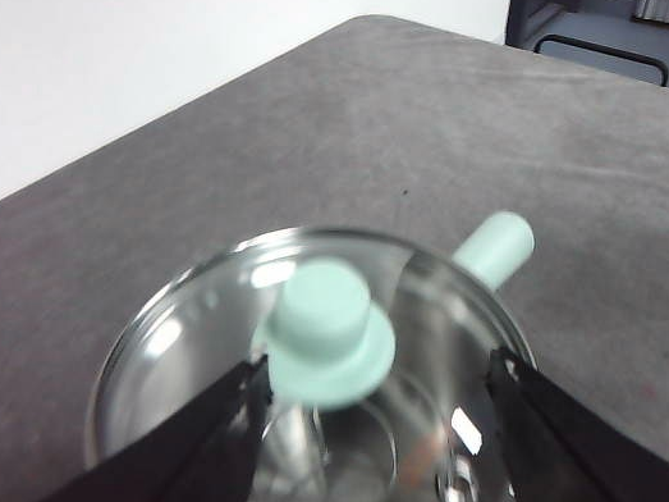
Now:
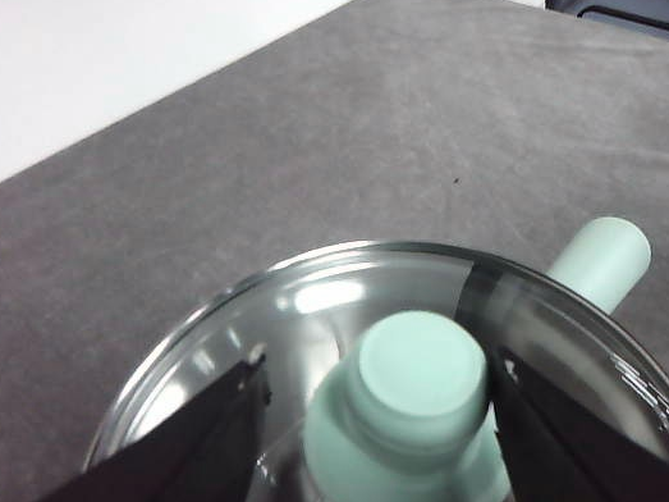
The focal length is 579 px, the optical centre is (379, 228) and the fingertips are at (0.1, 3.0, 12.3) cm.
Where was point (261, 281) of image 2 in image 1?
[223, 260]
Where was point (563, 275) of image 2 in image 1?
[463, 257]
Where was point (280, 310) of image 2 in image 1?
[238, 285]
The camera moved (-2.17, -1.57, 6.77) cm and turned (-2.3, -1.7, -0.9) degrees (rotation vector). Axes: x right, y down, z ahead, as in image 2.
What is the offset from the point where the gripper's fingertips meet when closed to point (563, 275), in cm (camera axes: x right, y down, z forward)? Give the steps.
In image 1: (463, 257)
Lens distortion: small
Without the rotation = (463, 257) rotated by (2.3, 1.7, 0.9) degrees = (480, 235)
Shift in x = 480 - 563 = -83 px
Pixels from centre = 480 - 379 = 101 px
Depth = (focal length · move right - pixels from centre · move ahead) / shift = (579 · (-2.17) - 101 · 6.77) / (-83) = (-1256.43 - 683.77) / (-83) = -1940.2 / (-83) = 23.4 cm
Right of the camera = (x - centre x) · depth / focal length = (563 - 379) · 23.4 / 579 = 7.4 cm
Down from the camera = (y - centre y) · depth / focal length = (275 - 228) · 23.4 / 579 = 1.9 cm
From the fingertips = (right, down, depth) - fingertips = (7.4, 1.9, 23.4) - (0.1, 3.0, 12.3) = (7.3, -1.1, 11.1) cm
Between the fingers? no
